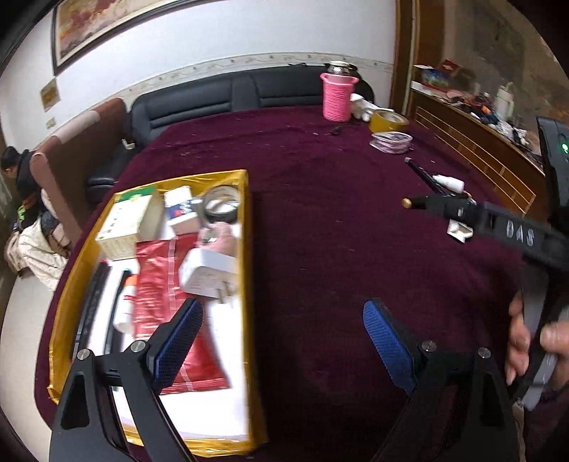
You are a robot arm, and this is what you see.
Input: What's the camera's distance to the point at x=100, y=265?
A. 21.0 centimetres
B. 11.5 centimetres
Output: A
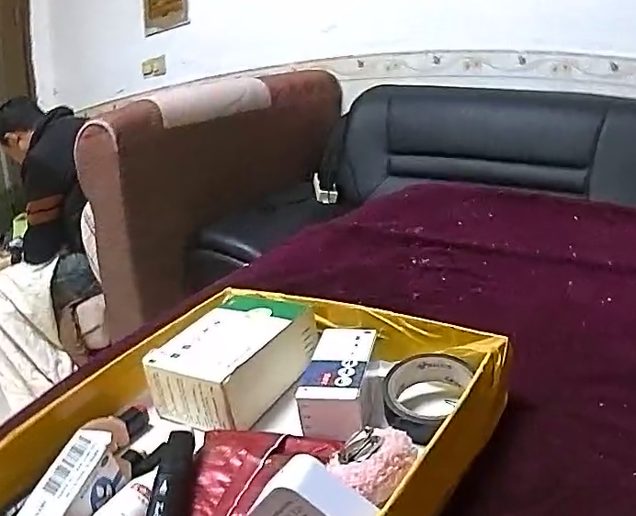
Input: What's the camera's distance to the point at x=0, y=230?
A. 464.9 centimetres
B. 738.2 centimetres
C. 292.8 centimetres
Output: C
